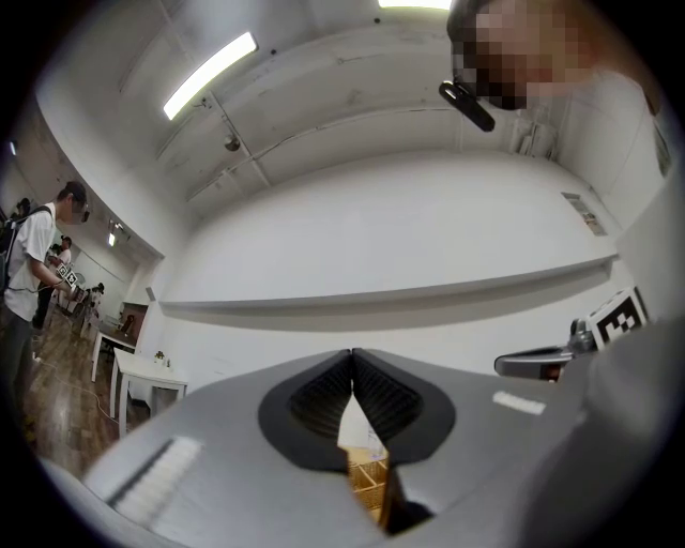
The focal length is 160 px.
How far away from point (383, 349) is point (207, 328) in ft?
4.73

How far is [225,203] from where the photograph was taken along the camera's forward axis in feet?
6.58

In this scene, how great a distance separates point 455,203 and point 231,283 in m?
1.68

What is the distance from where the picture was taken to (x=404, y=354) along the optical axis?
700 mm

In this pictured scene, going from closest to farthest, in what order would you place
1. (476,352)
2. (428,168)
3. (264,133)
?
(476,352) → (428,168) → (264,133)

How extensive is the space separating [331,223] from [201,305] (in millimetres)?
1358

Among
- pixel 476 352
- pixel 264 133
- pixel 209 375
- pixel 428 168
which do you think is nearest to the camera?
pixel 476 352

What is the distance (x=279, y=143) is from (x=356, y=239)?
1.38m

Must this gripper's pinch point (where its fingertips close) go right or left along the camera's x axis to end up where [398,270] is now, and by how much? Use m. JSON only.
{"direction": "right", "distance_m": 0.257}

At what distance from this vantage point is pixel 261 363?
852 millimetres

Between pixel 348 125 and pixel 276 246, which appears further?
pixel 348 125

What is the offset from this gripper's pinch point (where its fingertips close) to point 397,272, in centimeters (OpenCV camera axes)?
(25.0, -5.6, 65.0)

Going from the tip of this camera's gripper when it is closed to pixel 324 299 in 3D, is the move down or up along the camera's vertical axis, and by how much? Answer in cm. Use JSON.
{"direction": "down", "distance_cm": 8.5}

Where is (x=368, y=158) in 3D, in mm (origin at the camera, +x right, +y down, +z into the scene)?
(264, -1241, 1528)

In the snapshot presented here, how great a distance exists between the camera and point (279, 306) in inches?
39.35

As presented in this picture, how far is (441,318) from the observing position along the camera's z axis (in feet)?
2.42

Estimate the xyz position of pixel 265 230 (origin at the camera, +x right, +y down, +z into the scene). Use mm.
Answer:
(-675, -365, 1285)

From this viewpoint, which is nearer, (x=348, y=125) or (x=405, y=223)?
(x=405, y=223)

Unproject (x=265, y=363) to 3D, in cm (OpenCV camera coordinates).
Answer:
(-47.6, 55.1, 84.7)

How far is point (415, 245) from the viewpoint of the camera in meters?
0.81

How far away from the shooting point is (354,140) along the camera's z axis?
54.64 inches

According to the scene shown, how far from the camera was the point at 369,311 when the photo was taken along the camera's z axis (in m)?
0.86

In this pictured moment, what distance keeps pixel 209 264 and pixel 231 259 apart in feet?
1.22

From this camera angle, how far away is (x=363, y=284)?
2.549ft

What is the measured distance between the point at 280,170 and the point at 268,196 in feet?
1.16

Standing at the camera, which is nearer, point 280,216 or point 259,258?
point 259,258

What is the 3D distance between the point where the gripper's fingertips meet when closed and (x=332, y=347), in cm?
78.6
